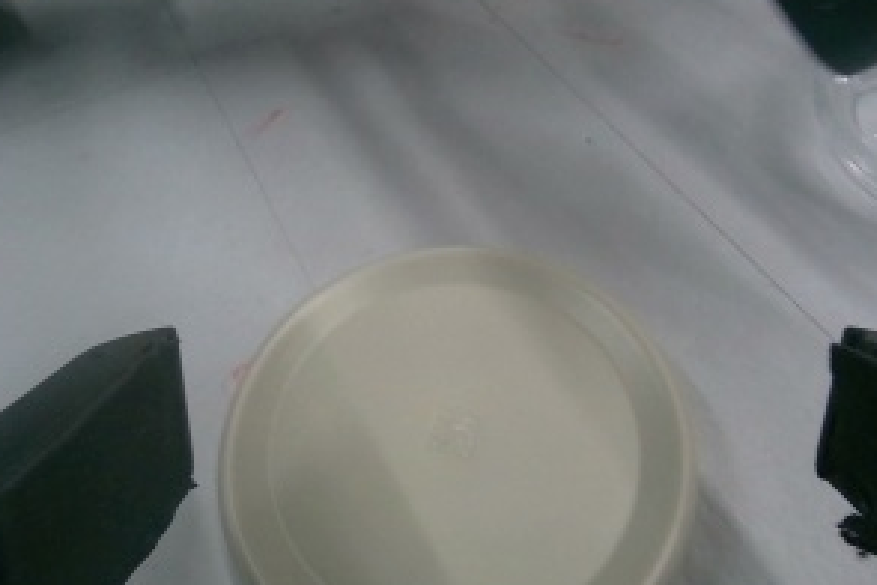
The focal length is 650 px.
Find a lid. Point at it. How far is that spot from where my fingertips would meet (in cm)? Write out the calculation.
Where the fingertips would meet: at (494, 350), depth ≈ 11.2 cm
Lid: at (460, 461), depth ≈ 12.8 cm
Ahead = object depth − fingertip depth = 12.8 − 11.2 = 1.6 cm
Right of the fingertips ≈ -0.5 cm
Down from the fingertips ≈ 2.3 cm
Total distance = √(ahead² + right² + down²) = √(1.6² + (-0.5)² + 2.3²) = 2.8 cm
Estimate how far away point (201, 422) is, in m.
0.14
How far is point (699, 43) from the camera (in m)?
0.20
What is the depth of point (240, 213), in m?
0.17
